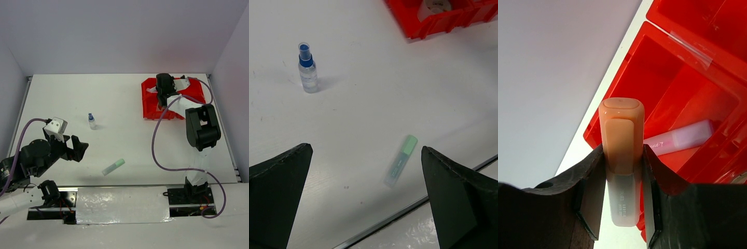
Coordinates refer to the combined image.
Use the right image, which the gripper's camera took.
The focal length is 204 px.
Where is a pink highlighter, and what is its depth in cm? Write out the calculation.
Location: (679, 141)
Endpoints: (676, 129), (683, 149)
Span in pixels = √((683 - 676)² + (149 - 129)²) = 21 px
Real span ≈ 2.3 cm
Distance from the camera = focal length · real span / span in pixels = 204 · 2.3 / 21 = 22.3 cm
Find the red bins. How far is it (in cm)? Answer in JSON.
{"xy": [695, 93], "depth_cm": 22.5}
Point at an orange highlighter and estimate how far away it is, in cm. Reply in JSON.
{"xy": [621, 122], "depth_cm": 10.1}
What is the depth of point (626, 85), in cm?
21.1
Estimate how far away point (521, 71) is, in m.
0.268
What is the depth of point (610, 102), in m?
0.103
